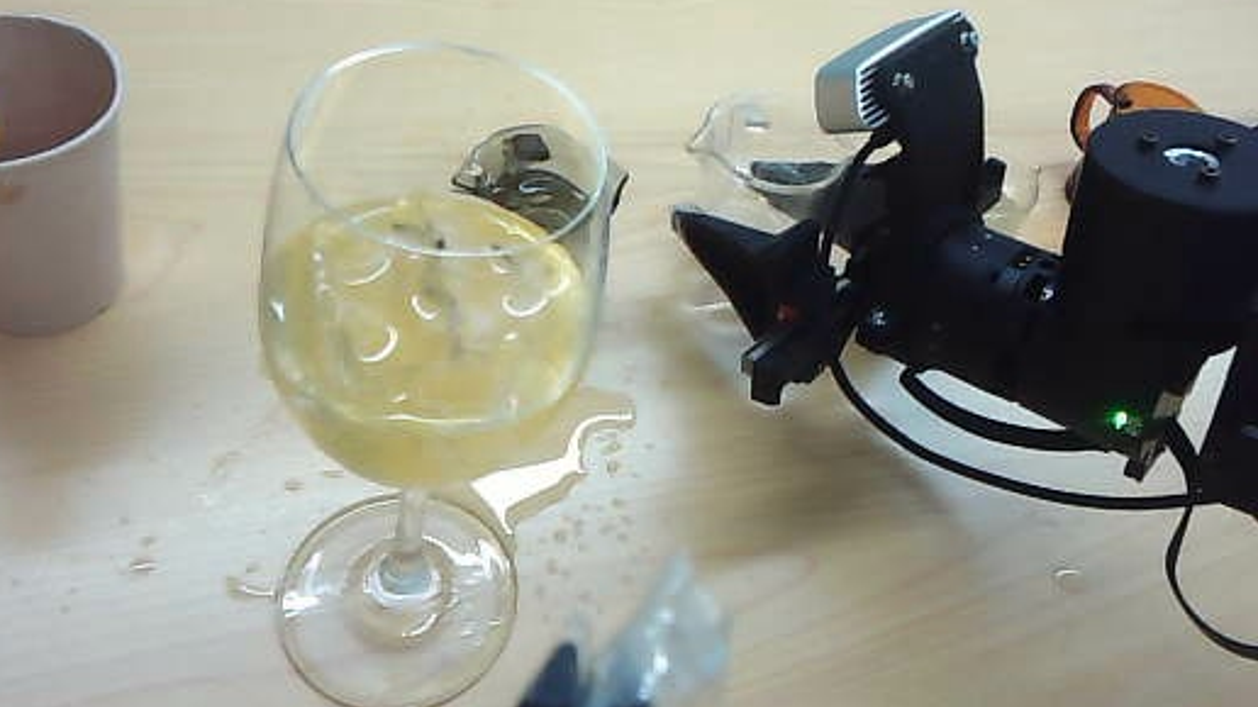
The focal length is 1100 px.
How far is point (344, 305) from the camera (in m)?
0.239
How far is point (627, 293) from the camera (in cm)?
48.0
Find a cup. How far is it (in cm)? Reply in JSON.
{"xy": [32, 254], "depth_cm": 36.5}
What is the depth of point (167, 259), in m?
0.435
